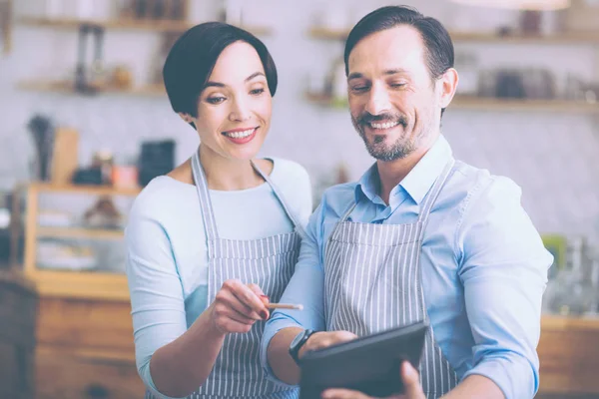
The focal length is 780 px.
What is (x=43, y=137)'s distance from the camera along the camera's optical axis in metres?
4.63

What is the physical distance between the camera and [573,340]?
3.79 metres

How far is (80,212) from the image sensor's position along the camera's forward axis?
573 cm

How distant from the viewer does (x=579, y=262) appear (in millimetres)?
4184

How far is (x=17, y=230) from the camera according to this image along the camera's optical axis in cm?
500

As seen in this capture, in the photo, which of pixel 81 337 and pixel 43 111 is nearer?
pixel 81 337

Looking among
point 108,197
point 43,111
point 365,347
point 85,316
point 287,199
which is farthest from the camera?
point 43,111

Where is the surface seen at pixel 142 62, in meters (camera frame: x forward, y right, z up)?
(5.76, -1.16, 1.01)

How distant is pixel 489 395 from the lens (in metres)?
1.39

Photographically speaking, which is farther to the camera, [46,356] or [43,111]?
[43,111]

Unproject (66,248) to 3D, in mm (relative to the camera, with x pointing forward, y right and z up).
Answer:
(4383, -1310, -278)

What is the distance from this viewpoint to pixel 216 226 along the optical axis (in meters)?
1.98

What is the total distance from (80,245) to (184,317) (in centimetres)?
294

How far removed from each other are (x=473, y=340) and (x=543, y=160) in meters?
4.25

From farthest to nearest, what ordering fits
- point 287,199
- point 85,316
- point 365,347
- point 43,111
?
point 43,111 > point 85,316 > point 287,199 > point 365,347

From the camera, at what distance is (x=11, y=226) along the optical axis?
199 inches

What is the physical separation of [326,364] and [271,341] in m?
0.51

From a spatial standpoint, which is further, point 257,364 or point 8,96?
point 8,96

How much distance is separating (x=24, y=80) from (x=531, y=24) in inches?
145

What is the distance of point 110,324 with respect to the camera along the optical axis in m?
4.13

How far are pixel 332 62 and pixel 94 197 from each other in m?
2.00

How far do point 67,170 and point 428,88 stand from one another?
316 cm

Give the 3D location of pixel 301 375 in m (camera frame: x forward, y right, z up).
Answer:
(1.26, 0.00, -0.28)
